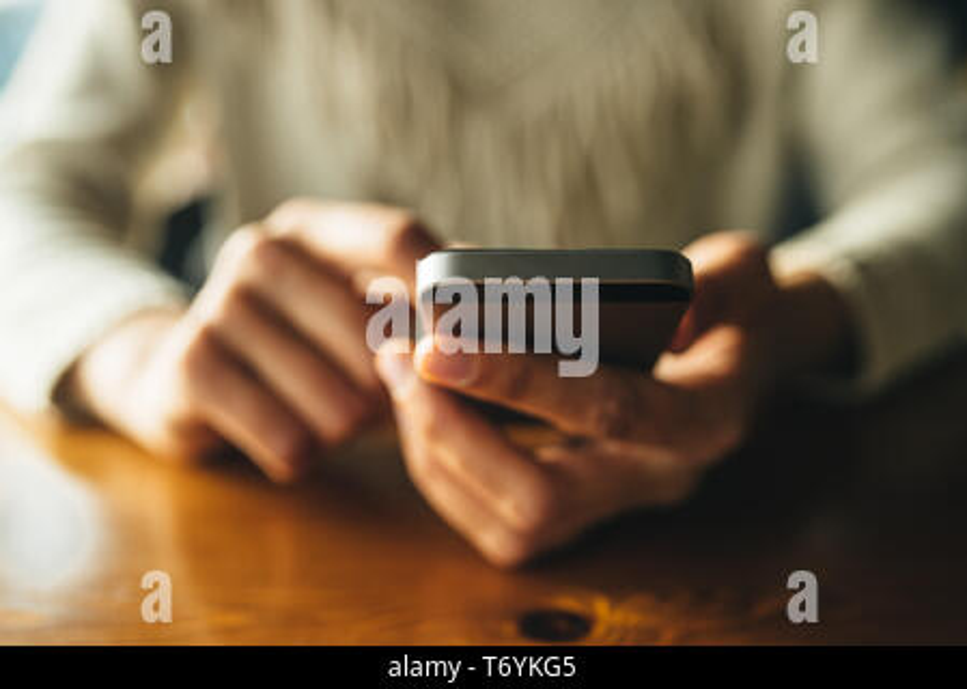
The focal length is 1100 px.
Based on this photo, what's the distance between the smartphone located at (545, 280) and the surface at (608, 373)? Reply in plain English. Estimated: 65 millimetres.
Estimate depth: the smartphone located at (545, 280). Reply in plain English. Roughly 253 millimetres.
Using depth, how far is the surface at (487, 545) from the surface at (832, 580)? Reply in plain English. It comes to 105 millimetres.
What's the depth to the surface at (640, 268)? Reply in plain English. 256 millimetres or so.
